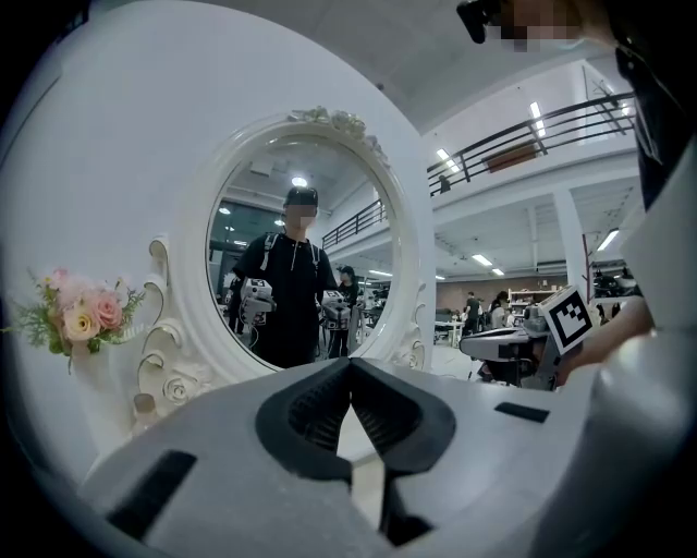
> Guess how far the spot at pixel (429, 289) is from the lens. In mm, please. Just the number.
556
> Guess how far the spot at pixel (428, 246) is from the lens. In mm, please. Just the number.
579
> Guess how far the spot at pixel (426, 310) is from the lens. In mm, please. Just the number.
527
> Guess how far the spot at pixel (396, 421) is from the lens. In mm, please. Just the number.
61
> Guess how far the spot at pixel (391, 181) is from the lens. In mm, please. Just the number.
432
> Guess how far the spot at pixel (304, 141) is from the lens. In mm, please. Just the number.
341
